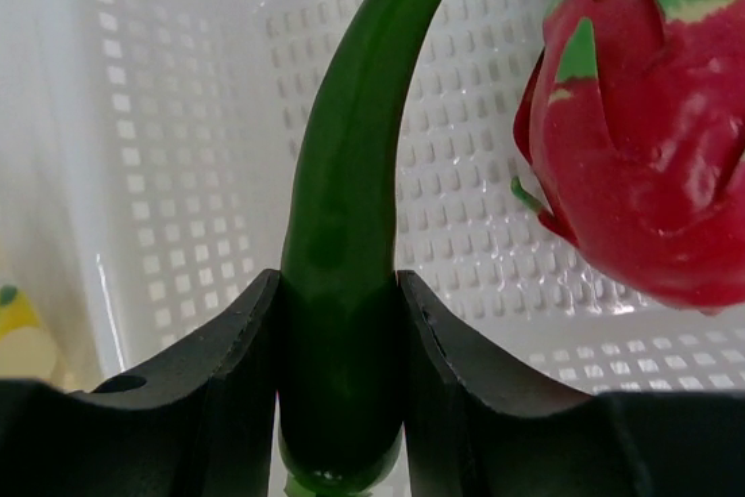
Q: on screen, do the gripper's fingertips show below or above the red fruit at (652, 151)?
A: Below.
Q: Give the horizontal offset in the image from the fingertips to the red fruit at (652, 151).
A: Right: 9.1 cm.
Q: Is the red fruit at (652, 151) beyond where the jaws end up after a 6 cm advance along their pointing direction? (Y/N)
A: N.
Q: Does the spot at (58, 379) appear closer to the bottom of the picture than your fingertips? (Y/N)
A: Y.
